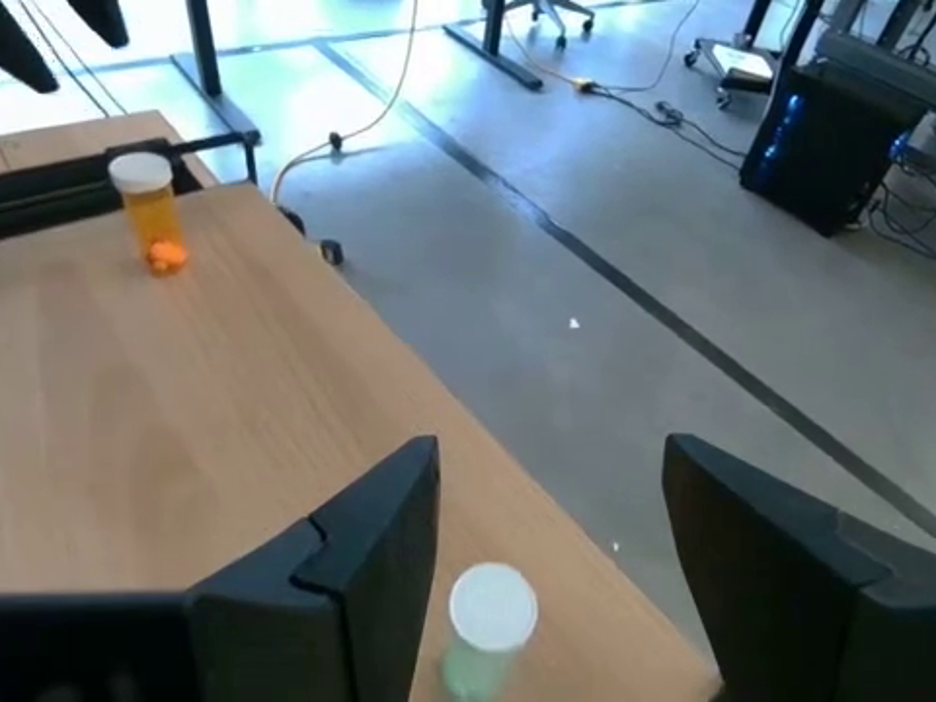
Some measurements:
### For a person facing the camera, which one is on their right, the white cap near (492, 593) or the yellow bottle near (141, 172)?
the yellow bottle

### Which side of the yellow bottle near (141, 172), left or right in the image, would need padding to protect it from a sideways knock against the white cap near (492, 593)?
right

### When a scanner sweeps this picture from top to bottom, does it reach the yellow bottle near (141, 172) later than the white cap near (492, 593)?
no

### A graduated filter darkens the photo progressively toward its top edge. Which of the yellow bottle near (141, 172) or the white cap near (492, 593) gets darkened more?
the yellow bottle

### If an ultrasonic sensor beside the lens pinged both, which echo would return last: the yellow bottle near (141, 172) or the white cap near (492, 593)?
the yellow bottle

